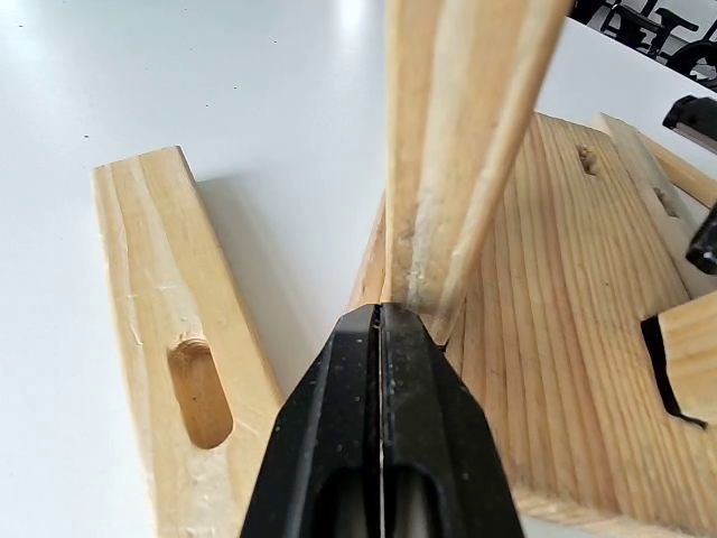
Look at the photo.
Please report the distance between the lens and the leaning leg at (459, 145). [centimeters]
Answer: Roughly 6.5cm.
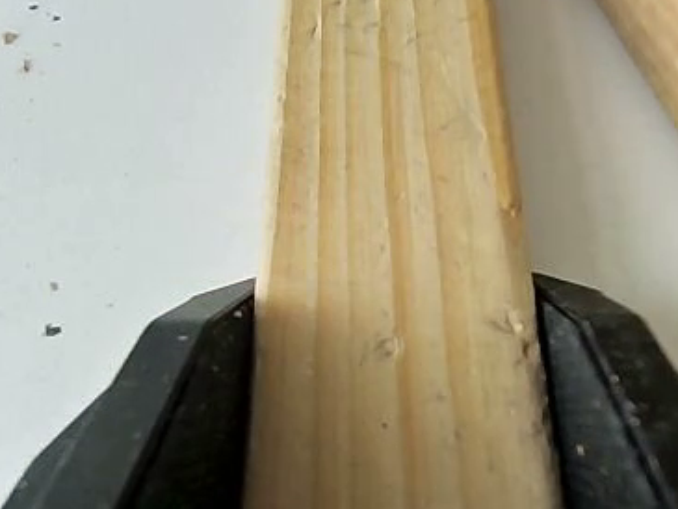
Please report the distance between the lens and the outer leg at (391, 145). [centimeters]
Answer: Roughly 8.7cm.
